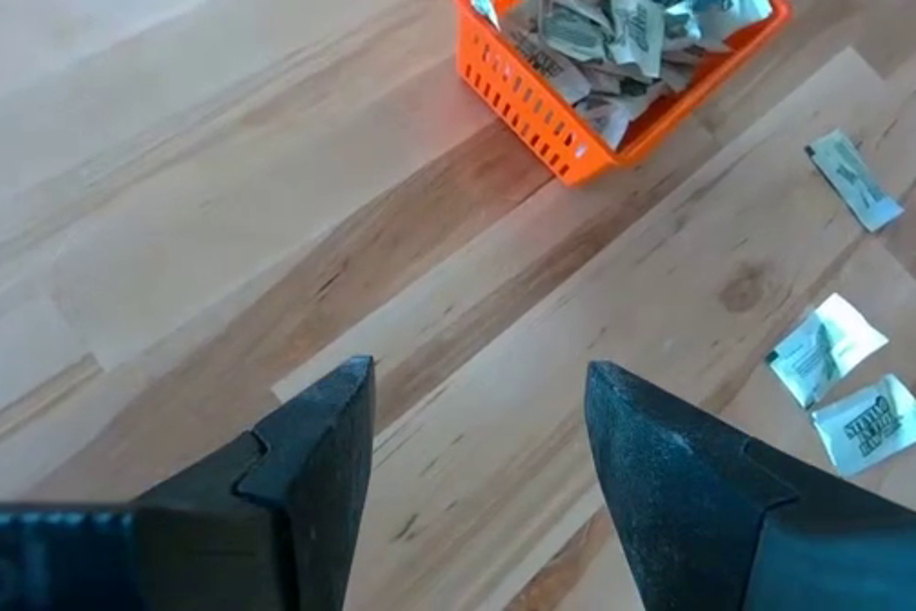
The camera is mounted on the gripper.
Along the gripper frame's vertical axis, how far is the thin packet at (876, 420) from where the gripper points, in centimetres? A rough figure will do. Go 11 centimetres down.
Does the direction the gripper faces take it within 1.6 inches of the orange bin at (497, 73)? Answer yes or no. No.
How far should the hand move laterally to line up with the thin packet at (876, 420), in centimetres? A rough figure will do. About 22 centimetres to the right.
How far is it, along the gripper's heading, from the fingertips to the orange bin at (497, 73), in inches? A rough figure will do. 8 inches ahead.
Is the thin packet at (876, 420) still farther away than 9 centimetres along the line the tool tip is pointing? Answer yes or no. Yes.
